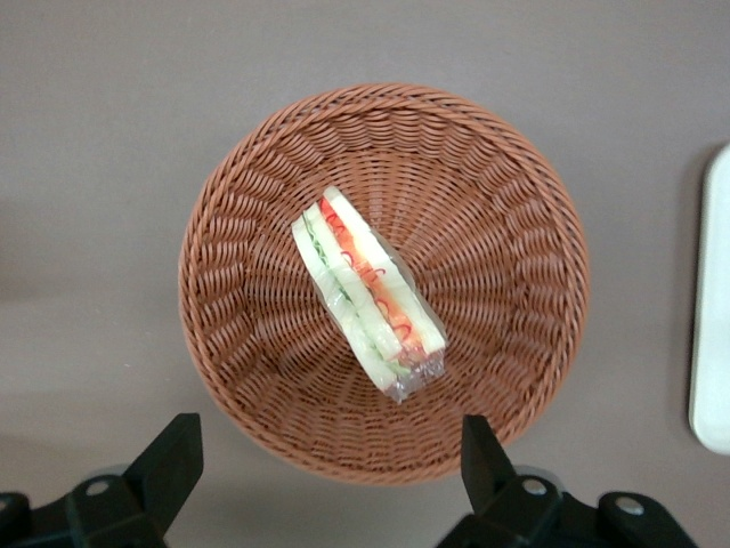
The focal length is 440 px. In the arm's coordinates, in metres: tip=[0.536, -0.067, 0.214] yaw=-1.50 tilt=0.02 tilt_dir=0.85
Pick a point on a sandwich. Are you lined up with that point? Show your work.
Sandwich: at (367, 291)
Going straight down, the gripper lands at: (348, 345)
Offset right in the picture ≈ 0.011 m
Offset up in the picture ≈ 0.028 m
Picture right, in the arm's axes = (cos(yaw), sin(yaw)) = (cos(-1.50), sin(-1.50)) = (0.071, -0.997)
Picture up, in the arm's axes = (-sin(yaw), cos(yaw)) = (0.997, 0.071)
Move = offset right × picture right + offset up × picture up = 0.011 × (0.071, -0.997) + 0.028 × (0.997, 0.071) = (0.029, -0.009) m
Target = tip + move = (0.536, -0.067) + (0.029, -0.009) = (0.565, -0.076) m
Distance to move = √(0.029² + (-0.009)²) = 0.030 m
Lined up (within 0.02 m)? 0.030 ≥ 0.02, so no
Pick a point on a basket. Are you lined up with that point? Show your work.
Basket: at (502, 330)
Going straight down, the gripper lands at: (348, 345)
Offset right in the picture ≈ 0.120 m
Offset up in the picture ≈ -0.021 m, ignoring height (the point only appears above the landing spot because of the viewpoint)
Picture right, in the arm's axes = (cos(yaw), sin(yaw)) = (cos(-1.50), sin(-1.50)) = (0.071, -0.997)
Picture up, in the arm's axes = (-sin(yaw), cos(yaw)) = (0.997, 0.071)
Move = offset right × picture right + offset up × picture up = 0.120 × (0.071, -0.997) + (-0.021) × (0.997, 0.071) = (-0.012, -0.121) m
Target = tip + move = (0.536, -0.067) + (-0.012, -0.121) = (0.524, -0.188) m
Distance to move = √((-0.012)² + (-0.121)²) = 0.122 m
Lined up (within 0.02 m)? 0.122 ≥ 0.02, so no
